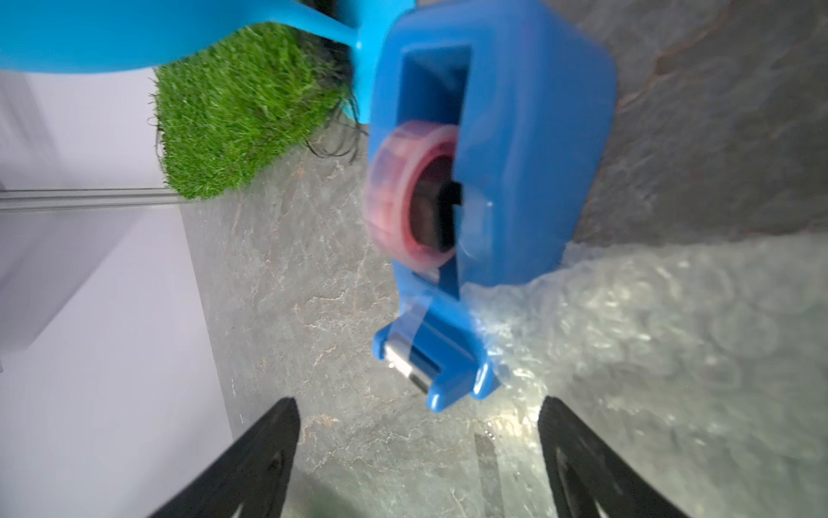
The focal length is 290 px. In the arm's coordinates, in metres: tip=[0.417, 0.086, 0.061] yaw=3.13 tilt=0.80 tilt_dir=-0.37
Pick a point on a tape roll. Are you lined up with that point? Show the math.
Tape roll: pixel (409, 171)
Going straight down, the gripper lands at: (429, 408)
Offset right in the picture ≈ 0.003 m
Offset up in the picture ≈ 0.072 m
Picture right, in the arm's axes = (cos(yaw), sin(yaw)) = (cos(3.13), sin(3.13)) = (-1.000, 0.012)
Picture up, in the arm's axes = (-sin(yaw), cos(yaw)) = (-0.012, -1.000)
Move = offset right * picture right + offset up * picture up = 0.003 * (-1.000, 0.012) + 0.072 * (-0.012, -1.000) = (-0.004, -0.072) m
New position = tip + move = (0.417, 0.086) + (-0.004, -0.072) = (0.413, 0.014) m
Length of the move = sqrt((-0.004)^2 + (-0.072)^2) = 0.072 m
Lined up (within 0.02 m)? 0.072 >= 0.02, so no
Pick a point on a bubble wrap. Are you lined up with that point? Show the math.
Bubble wrap: pixel (677, 340)
Going straight down, the gripper lands at: (429, 408)
Offset right in the picture ≈ 0.057 m
Offset up in the picture ≈ 0.029 m
Picture right, in the arm's axes = (cos(yaw), sin(yaw)) = (cos(3.13), sin(3.13)) = (-1.000, 0.012)
Picture up, in the arm's axes = (-sin(yaw), cos(yaw)) = (-0.012, -1.000)
Move = offset right * picture right + offset up * picture up = 0.057 * (-1.000, 0.012) + 0.029 * (-0.012, -1.000) = (-0.057, -0.028) m
New position = tip + move = (0.417, 0.086) + (-0.057, -0.028) = (0.360, 0.058) m
Length of the move = sqrt((-0.057)^2 + (-0.028)^2) = 0.064 m
Lined up (within 0.02 m)? 0.064 >= 0.02, so no
